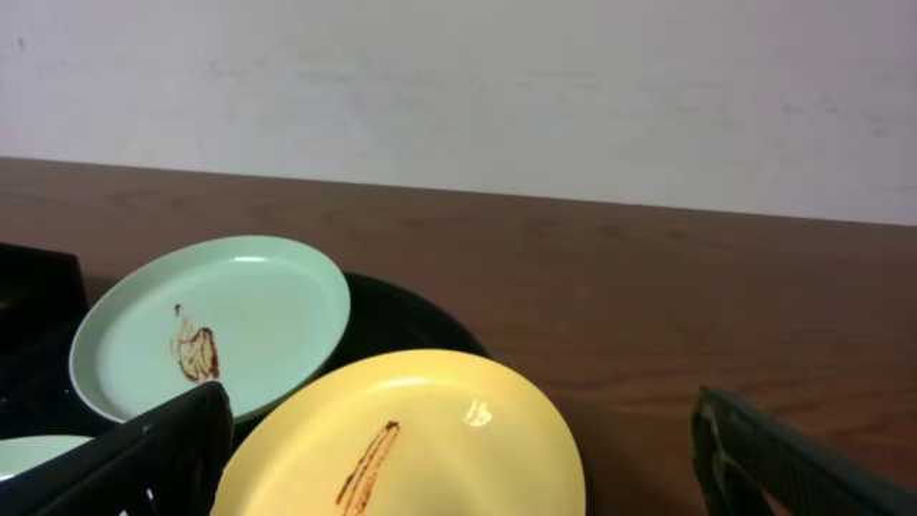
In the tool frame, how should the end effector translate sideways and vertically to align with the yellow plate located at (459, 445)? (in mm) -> Move 2 mm right and 131 mm down.
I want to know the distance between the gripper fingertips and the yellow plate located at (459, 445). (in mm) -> Distance is 177 mm.
